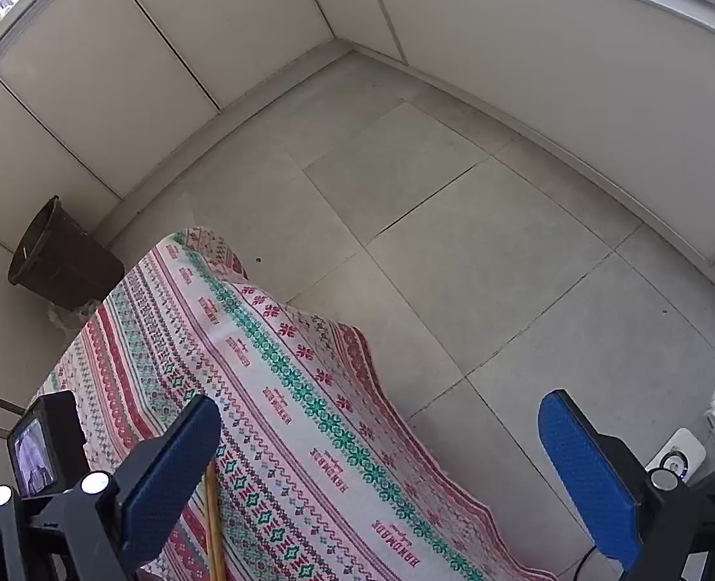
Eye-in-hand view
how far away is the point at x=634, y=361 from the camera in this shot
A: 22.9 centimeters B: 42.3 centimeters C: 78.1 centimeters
B: 42.3 centimeters

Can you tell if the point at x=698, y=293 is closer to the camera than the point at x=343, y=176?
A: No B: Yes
B: Yes

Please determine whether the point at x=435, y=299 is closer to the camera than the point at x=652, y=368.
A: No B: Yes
A: No

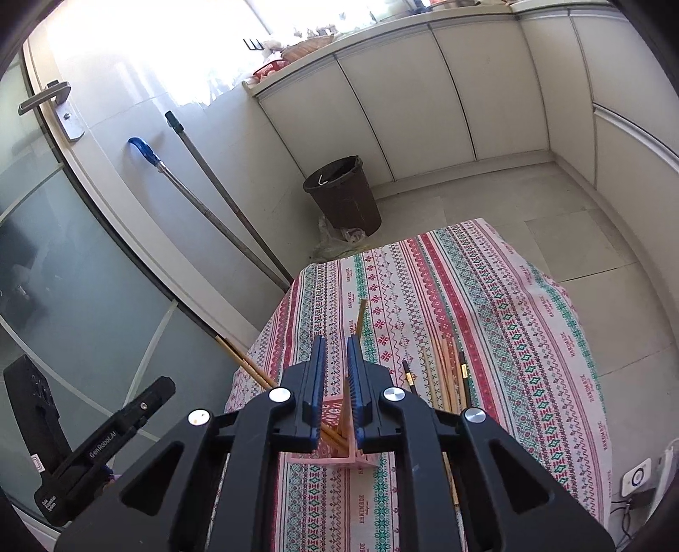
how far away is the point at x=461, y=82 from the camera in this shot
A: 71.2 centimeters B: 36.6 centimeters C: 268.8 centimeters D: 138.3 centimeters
A: 71.2 centimeters

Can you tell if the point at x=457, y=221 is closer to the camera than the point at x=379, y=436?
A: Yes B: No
B: No

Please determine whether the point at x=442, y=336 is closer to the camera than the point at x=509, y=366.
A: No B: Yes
A: No

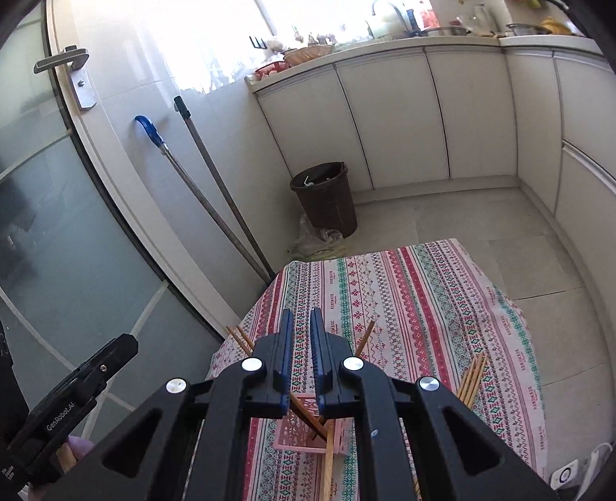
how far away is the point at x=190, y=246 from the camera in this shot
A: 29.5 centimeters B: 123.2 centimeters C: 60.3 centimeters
C: 60.3 centimeters

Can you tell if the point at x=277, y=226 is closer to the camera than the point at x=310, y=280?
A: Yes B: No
B: No

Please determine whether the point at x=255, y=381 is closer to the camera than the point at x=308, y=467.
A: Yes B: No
A: Yes

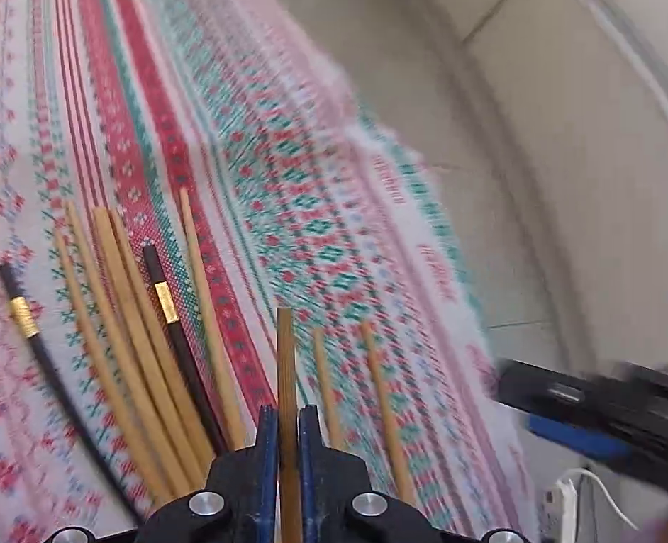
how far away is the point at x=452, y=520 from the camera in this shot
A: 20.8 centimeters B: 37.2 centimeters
A: 20.8 centimeters

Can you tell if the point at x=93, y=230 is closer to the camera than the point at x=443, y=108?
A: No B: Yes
B: Yes

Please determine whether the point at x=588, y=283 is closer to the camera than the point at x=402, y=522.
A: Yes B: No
B: No

